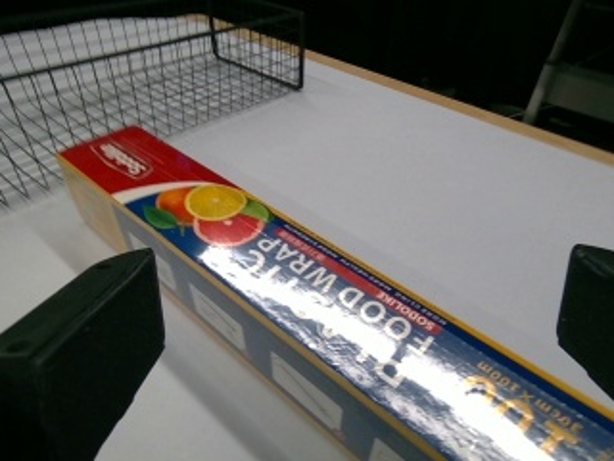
pixel (183, 433) compared to pixel (388, 125), nearer: pixel (183, 433)
pixel (528, 419) depth value: 0.131 m
pixel (334, 231) distance from viewpoint: 0.286 m
farther from lens, pixel (580, 62) or pixel (482, 177): pixel (580, 62)
measured depth of pixel (611, 177): 0.358 m
